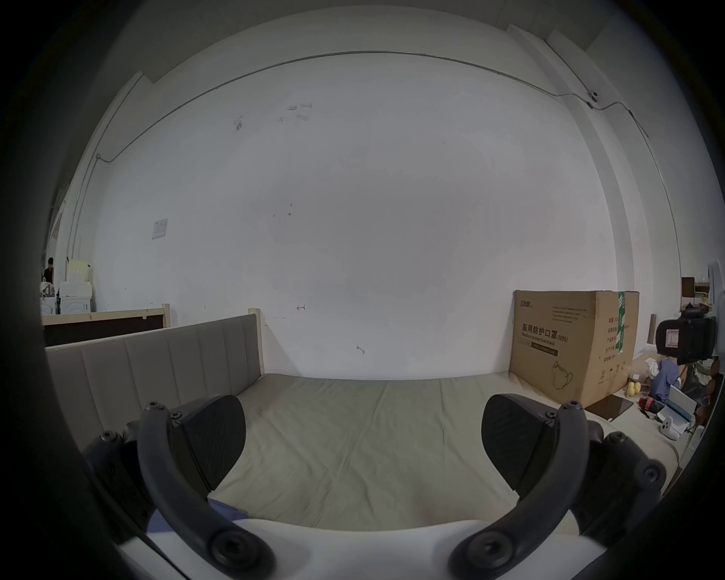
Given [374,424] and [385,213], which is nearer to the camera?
[374,424]

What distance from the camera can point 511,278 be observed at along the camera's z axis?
1.089 metres

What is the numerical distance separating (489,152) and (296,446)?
185.5 centimetres

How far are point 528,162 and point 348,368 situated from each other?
1.869 meters

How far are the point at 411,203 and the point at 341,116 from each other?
820 mm

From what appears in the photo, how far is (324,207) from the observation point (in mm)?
1150

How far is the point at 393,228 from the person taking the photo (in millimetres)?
1128

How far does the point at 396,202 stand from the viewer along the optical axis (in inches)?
44.39

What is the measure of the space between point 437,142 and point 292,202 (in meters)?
1.000

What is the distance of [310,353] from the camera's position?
1148mm

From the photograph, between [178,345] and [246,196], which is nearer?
[178,345]

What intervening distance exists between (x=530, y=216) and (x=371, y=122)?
122.2 cm

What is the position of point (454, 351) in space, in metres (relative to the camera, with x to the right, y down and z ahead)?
(0.515, 0.342, 1.107)

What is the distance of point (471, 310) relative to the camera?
1.105m

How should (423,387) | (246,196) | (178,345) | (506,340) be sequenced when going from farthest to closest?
(246,196)
(506,340)
(423,387)
(178,345)

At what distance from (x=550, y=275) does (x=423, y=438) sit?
1.302m

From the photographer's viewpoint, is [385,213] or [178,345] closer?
[178,345]

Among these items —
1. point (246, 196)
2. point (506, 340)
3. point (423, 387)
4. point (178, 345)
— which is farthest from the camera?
point (246, 196)

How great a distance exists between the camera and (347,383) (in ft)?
3.436

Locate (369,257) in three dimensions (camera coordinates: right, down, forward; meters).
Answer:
(0.032, -0.179, 1.135)

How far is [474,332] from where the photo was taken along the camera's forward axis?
3.618 feet

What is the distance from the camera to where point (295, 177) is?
1161mm

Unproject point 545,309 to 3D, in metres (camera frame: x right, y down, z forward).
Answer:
(0.896, 0.094, 0.800)
